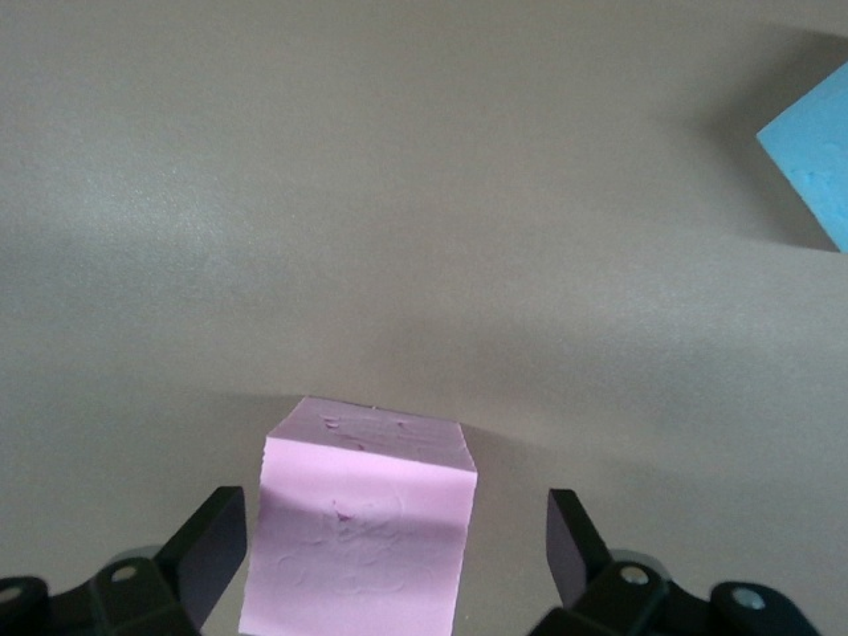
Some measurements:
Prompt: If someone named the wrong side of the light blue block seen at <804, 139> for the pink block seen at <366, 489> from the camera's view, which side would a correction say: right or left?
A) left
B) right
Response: A

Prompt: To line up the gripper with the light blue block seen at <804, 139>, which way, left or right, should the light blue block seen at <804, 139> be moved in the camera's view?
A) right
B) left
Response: B

